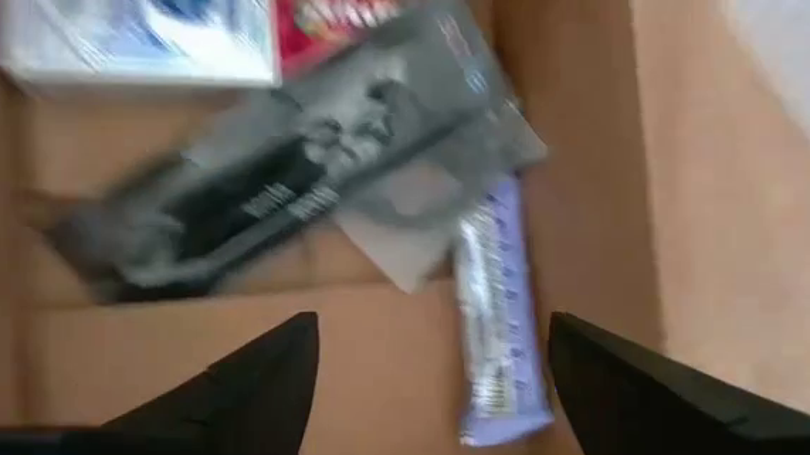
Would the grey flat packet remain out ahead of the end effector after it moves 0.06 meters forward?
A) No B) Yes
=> B) Yes
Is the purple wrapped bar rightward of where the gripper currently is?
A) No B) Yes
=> B) Yes
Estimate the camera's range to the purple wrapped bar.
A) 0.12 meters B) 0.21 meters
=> B) 0.21 meters
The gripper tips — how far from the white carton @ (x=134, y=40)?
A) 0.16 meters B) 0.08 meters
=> A) 0.16 meters
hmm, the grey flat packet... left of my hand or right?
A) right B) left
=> B) left
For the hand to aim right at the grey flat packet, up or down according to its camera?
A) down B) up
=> B) up
